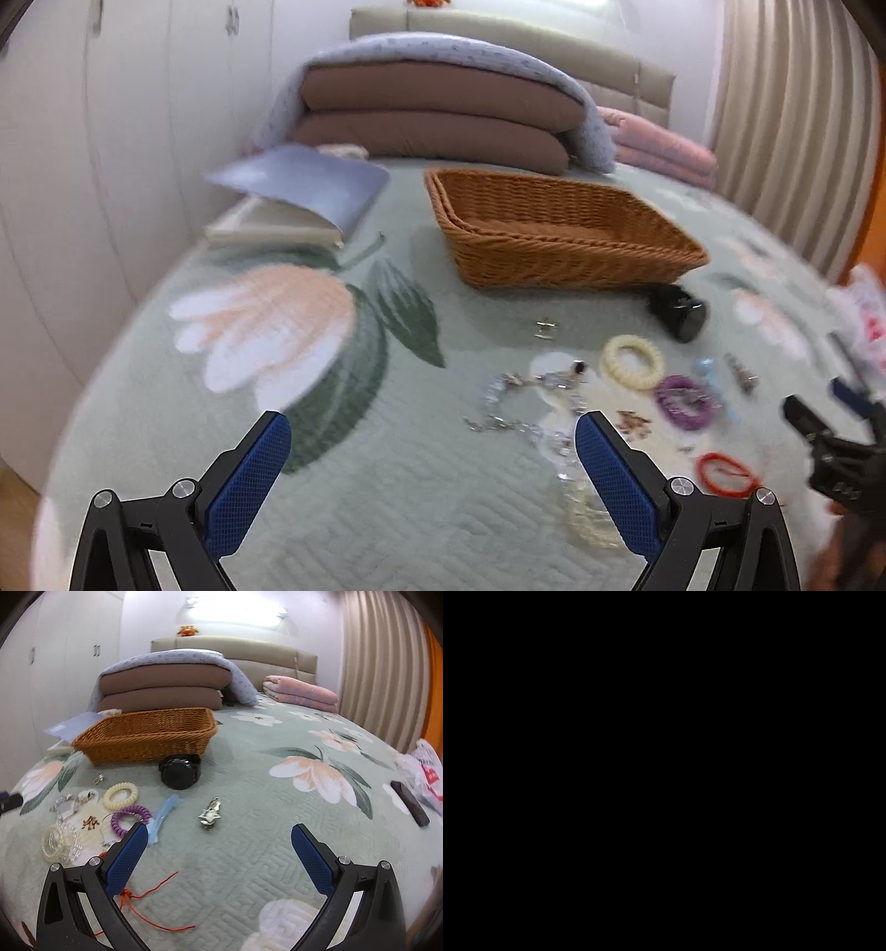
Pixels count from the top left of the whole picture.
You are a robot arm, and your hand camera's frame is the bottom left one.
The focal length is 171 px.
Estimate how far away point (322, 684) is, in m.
1.67
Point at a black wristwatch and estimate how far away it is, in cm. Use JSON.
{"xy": [180, 771], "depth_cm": 22.8}
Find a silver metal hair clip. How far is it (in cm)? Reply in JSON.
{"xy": [210, 814], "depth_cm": 19.3}
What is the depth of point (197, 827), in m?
0.18
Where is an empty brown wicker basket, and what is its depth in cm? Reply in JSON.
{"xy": [146, 737], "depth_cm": 23.7}
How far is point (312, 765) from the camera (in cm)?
31.9
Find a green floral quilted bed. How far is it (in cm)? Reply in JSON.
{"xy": [249, 853], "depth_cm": 15.7}
